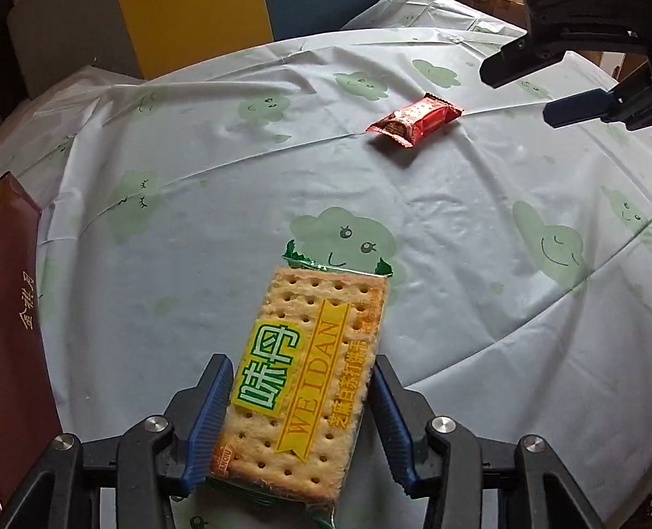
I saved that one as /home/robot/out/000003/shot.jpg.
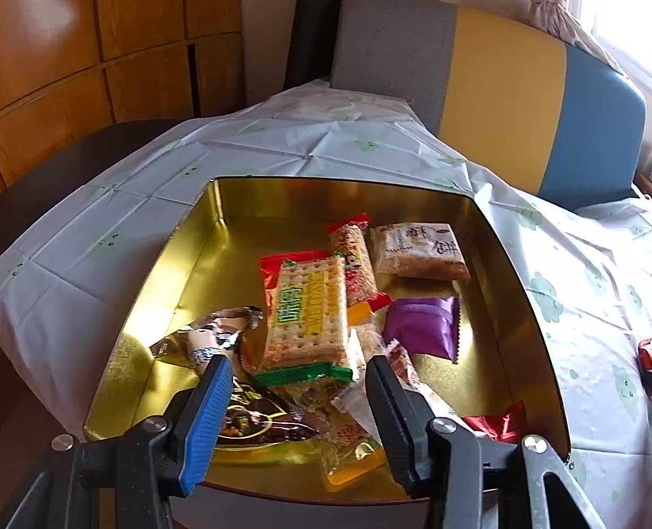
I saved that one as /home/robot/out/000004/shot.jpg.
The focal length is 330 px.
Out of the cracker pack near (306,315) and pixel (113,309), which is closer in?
The cracker pack near (306,315)
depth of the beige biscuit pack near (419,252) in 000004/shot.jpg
Roughly 27.1 centimeters
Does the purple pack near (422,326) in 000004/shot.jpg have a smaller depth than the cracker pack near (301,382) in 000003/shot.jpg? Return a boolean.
False
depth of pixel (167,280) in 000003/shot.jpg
Roughly 15.3 centimeters
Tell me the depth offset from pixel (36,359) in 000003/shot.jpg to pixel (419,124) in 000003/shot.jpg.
Roughly 8.9 centimeters
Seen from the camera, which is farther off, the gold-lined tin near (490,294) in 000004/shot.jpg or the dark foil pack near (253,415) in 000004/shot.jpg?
The gold-lined tin
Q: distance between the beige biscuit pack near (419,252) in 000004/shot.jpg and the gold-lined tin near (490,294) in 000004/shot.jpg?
Roughly 7.7 centimeters
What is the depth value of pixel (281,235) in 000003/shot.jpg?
Roughly 16.8 centimeters
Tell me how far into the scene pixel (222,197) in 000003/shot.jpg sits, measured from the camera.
Roughly 18.5 centimeters
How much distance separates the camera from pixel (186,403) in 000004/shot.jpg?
Roughly 8.0 centimeters
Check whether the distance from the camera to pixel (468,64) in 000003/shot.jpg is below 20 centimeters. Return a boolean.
False
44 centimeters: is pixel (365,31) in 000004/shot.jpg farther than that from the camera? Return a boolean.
True
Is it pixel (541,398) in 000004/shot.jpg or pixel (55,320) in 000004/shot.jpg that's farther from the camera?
Pixel (55,320) in 000004/shot.jpg
